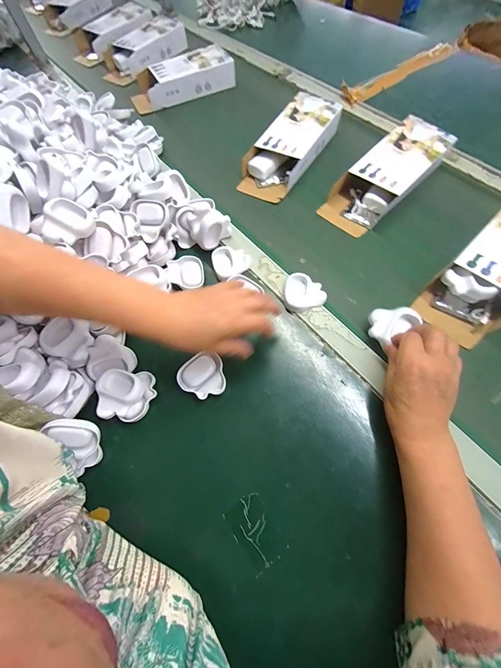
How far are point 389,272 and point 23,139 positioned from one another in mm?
571

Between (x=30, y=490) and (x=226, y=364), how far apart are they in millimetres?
234

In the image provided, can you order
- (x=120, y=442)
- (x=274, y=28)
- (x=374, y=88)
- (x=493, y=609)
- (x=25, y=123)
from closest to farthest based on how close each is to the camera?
(x=493, y=609) → (x=120, y=442) → (x=25, y=123) → (x=374, y=88) → (x=274, y=28)

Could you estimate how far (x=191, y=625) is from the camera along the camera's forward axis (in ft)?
0.724

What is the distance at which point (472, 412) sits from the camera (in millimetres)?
334

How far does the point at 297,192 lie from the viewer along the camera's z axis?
51.5 cm

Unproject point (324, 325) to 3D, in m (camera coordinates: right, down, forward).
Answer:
(0.107, -0.012, 0.399)

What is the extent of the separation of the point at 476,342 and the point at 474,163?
14.67 inches

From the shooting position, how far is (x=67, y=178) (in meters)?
0.366

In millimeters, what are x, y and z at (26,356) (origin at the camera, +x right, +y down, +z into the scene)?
(-269, 27, 328)

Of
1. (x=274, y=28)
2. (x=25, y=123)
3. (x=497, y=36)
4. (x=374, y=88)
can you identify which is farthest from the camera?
(x=497, y=36)

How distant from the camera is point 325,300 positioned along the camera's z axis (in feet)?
1.353

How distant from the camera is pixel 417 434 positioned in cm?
28.7

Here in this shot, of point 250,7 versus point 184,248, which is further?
point 250,7

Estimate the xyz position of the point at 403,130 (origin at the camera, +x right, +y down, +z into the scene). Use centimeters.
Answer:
(26.9, -35.7, 48.0)

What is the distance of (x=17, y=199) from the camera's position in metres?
0.346

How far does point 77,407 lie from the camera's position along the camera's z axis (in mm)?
341

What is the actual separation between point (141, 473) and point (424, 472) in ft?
1.047

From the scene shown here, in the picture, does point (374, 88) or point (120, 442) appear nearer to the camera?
point (120, 442)

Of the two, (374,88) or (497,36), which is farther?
(497,36)

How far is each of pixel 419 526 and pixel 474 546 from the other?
4.1cm

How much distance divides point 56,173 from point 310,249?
37.8 centimetres

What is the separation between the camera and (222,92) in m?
0.665
